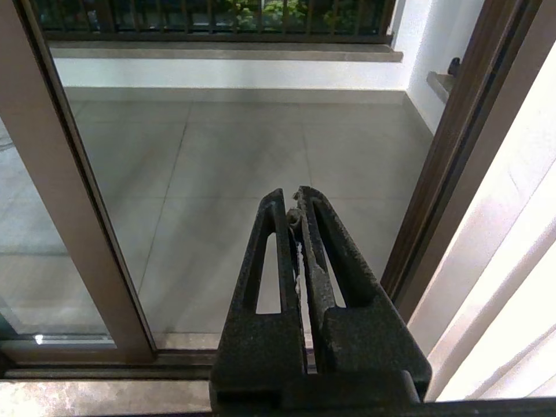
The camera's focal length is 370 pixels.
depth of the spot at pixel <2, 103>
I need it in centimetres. about 48.1 cm
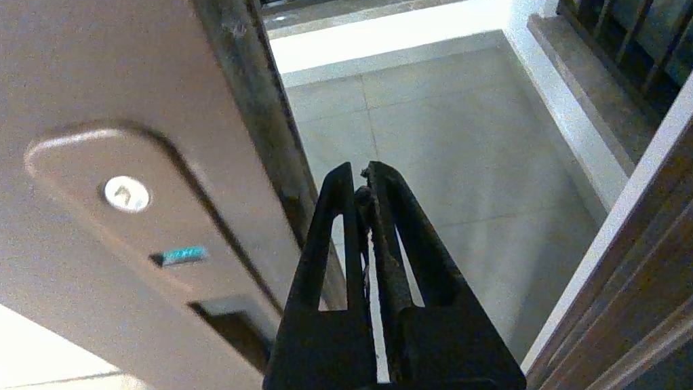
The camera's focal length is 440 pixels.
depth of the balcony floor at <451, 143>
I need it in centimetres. about 146.4 cm
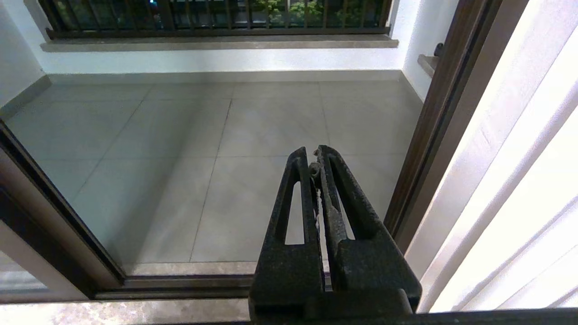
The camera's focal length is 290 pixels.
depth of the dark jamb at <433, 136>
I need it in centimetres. about 62.5 cm
